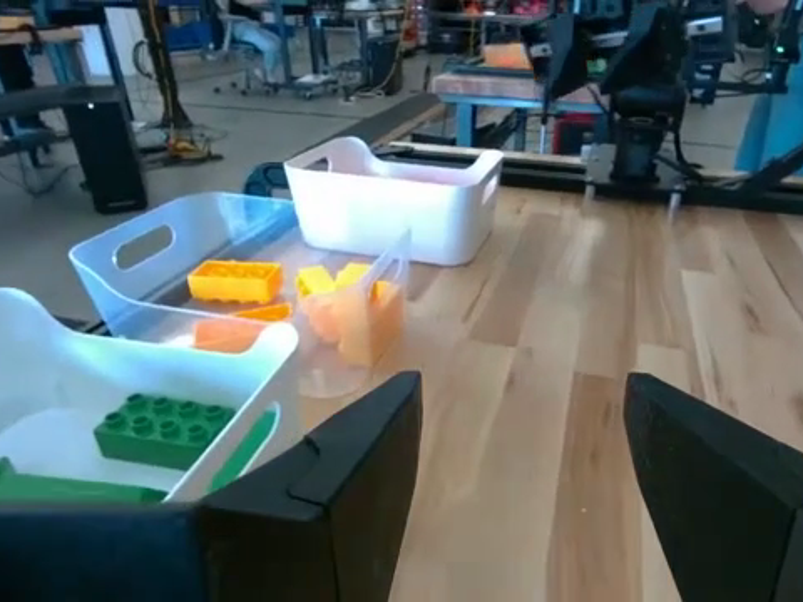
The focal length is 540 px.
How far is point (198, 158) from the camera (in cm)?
382.6
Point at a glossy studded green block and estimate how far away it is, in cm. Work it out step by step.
Pixel: (163, 428)
Edges: (156, 465), (168, 398)
Size in pixels = sqrt((168 - 156)**2 + (465 - 398)**2) = 68 px
Actual size ~ 3.6 cm
Distance from the camera = focal length * actual size / size in pixels = 540 * 3.6 / 68 = 28.6 cm
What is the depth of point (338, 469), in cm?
6.6
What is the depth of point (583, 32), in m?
0.497
